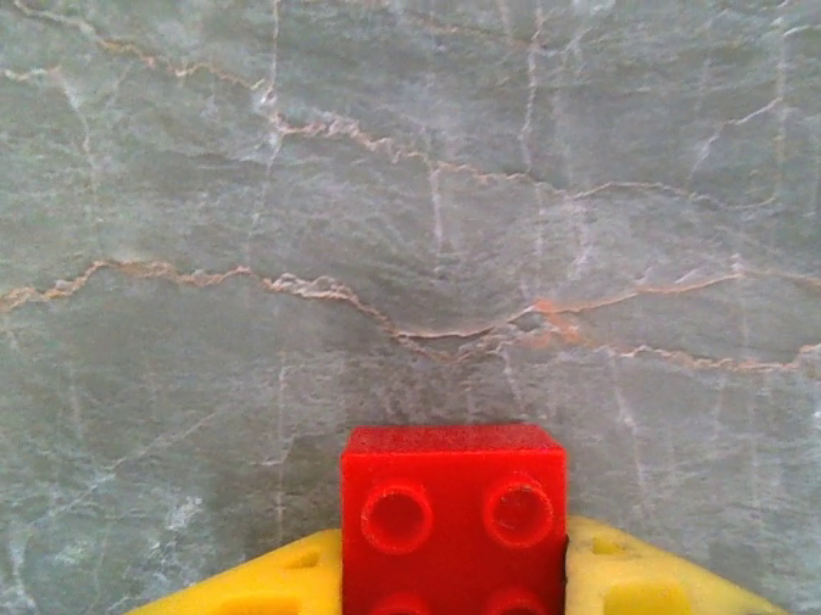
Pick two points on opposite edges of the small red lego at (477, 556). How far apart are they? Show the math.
True span ~ 3.0 cm
Edge pixels: (342, 556), (564, 556)
Span in pixels = 564 - 342 = 222 px
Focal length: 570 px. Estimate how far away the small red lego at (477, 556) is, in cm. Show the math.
Distance = focal length * true span / span in pixels = 570 * 3.0 / 222 = 7.7 cm
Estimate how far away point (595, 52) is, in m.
0.098
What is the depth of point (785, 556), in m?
0.105
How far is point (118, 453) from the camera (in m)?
0.094
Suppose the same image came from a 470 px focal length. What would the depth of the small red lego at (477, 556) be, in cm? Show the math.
Distance = focal length * true span / span in pixels = 470 * 3.0 / 222 = 6.4 cm
